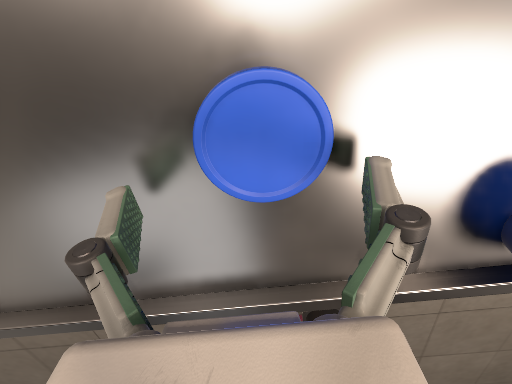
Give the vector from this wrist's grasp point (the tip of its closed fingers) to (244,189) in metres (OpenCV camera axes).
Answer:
(-0.002, 0.001, 0.009)

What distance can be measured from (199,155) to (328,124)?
75 millimetres

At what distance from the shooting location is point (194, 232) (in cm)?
19.5

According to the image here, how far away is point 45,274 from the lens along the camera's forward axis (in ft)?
0.714

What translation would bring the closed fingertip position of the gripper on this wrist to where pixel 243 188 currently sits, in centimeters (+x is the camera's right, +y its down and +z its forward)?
(-0.3, 0.0, 0.9)

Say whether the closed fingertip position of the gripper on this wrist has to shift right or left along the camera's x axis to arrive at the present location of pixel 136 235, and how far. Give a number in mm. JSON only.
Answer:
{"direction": "left", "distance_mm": 59}

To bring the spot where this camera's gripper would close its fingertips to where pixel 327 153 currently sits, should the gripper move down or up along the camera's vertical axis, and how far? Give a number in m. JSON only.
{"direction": "up", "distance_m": 0.020}

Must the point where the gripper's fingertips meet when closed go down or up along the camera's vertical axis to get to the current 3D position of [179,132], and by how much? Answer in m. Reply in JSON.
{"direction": "up", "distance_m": 0.033}

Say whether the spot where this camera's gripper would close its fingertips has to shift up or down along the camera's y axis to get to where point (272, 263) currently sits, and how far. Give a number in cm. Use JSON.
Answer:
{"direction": "down", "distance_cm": 6.1}

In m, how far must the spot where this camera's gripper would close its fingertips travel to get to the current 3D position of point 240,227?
0.046

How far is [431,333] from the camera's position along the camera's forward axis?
1.926m

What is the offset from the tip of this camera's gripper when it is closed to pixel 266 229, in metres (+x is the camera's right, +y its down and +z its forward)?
(0.013, 0.030, 0.037)

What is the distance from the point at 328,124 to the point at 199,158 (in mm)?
75

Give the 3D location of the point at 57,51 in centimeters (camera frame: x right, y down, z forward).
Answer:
(-9.9, -7.0, 13.1)

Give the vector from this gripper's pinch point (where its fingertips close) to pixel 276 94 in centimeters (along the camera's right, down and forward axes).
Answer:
(1.6, -4.9, -2.2)

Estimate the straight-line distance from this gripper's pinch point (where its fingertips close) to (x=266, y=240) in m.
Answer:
0.059

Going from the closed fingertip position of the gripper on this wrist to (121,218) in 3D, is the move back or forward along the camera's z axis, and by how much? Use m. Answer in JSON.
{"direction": "back", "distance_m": 0.031}

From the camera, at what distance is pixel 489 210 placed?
7.42 inches

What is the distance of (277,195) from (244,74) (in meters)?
0.074

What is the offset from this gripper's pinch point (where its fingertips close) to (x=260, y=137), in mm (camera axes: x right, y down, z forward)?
(8, -29, -9)
